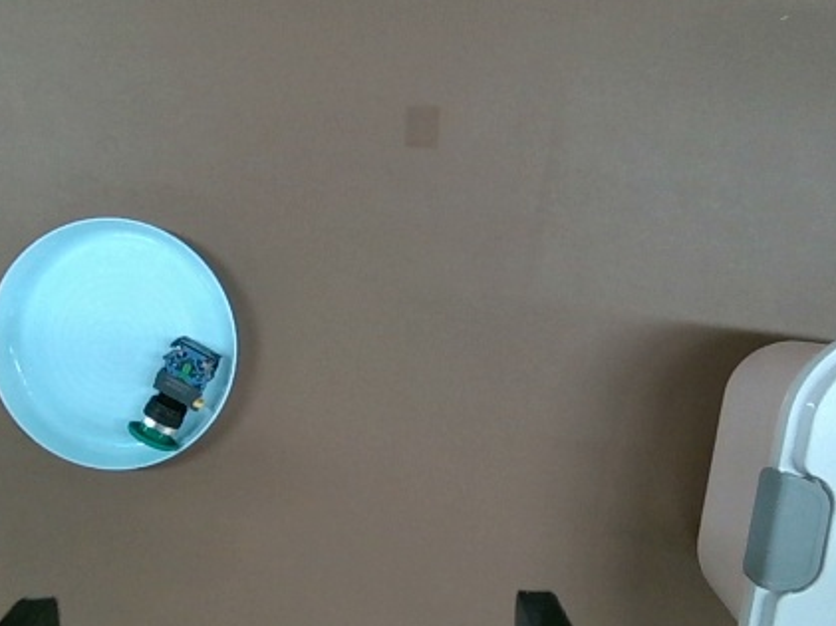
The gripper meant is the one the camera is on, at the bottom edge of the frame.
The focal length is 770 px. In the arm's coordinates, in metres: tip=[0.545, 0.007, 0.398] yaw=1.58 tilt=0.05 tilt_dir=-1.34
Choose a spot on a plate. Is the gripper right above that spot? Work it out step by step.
Plate: at (90, 307)
Where the gripper would land: (355, 346)
Gap right in the image ~ -0.197 m
Gap up in the image ~ 0.032 m
Image right, in the arm's axes = (cos(yaw), sin(yaw)) = (cos(1.58), sin(1.58)) = (-0.009, 1.000)
Image up, in the arm's axes = (-sin(yaw), cos(yaw)) = (-1.000, -0.009)
Move = gap right * image right + gap up * image up = -0.197 * (-0.009, 1.000) + 0.032 * (-1.000, -0.009) = (-0.030, -0.197) m
Goal = tip + move = (0.545, 0.007) + (-0.030, -0.197) = (0.515, -0.190) m
Distance to move = sqrt((-0.030)**2 + (-0.197)**2) = 0.199 m
Lined up (within 0.02 m)? 0.199 >= 0.02, so no
